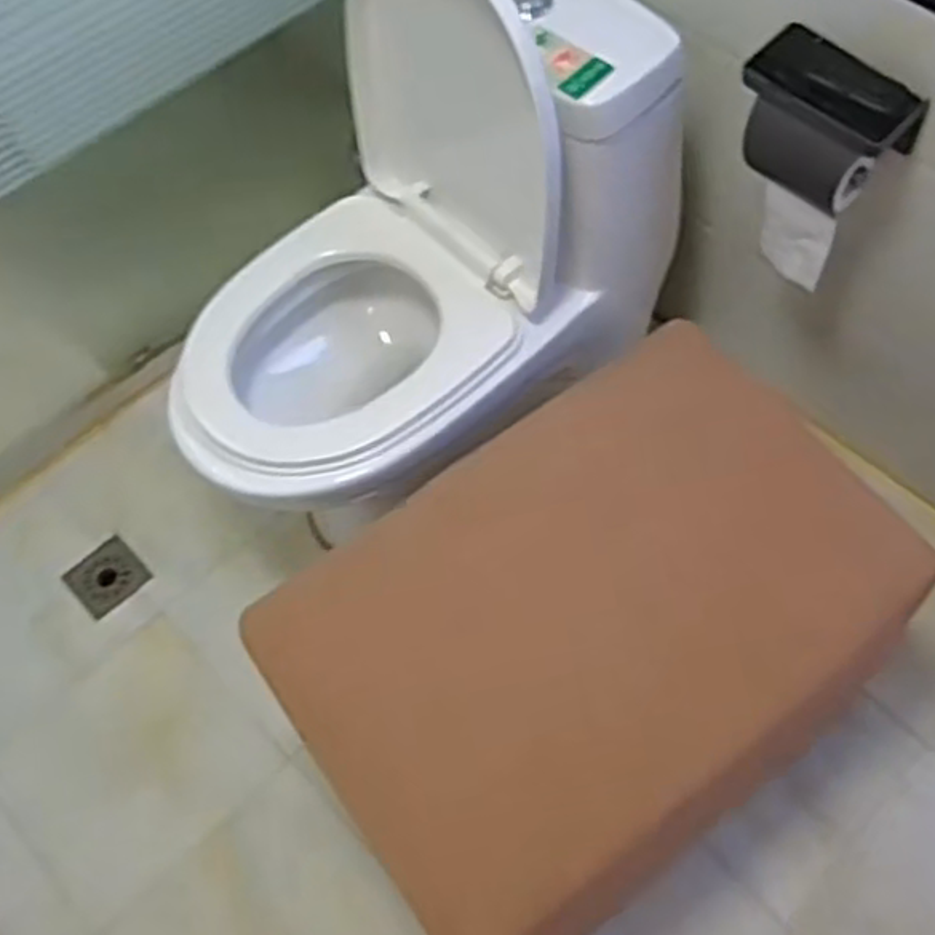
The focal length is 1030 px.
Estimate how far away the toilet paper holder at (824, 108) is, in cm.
109.4
